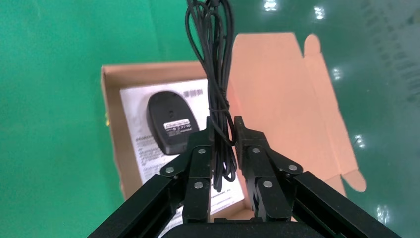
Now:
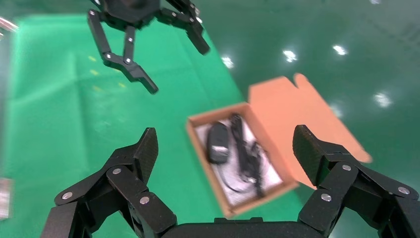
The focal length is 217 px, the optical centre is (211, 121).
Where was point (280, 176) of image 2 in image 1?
[243, 192]
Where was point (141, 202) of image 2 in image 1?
on the gripper
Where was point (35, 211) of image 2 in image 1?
out of view
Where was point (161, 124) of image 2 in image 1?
[48, 69]
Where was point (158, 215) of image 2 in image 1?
on the gripper
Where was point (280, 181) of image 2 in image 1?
[242, 198]
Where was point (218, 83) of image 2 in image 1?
[181, 12]
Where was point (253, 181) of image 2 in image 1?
hidden
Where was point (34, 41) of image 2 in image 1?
out of view
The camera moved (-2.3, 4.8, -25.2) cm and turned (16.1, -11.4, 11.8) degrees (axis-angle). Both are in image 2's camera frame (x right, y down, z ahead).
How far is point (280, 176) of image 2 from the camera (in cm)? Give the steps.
Same point in image 1: (243, 192)
Lens distortion: small
With the camera's turn undone = (243, 192) rotated by (-16.1, 11.4, -11.8) degrees = (322, 260)
Disparity in y = 260 - 176 = 84 px
Pixels from centre = 260 - 121 = 139 px
Depth = (focal length · move down - pixels from centre · move ahead) / disparity = (217 · 4.8 - 139 · (-25.2)) / 84 = (1041.6 - (-3502.8)) / 84 = 4544.4 / 84 = 54.1 cm
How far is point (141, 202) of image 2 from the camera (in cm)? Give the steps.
Same point in image 1: it moves with the camera, so can't triangulate
Depth by eye ≈ 8.1 cm
